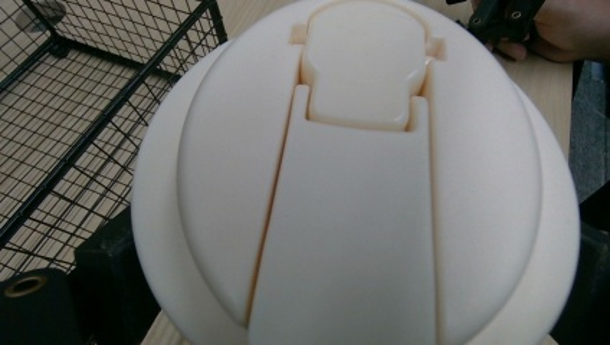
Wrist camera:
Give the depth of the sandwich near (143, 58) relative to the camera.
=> not in this picture
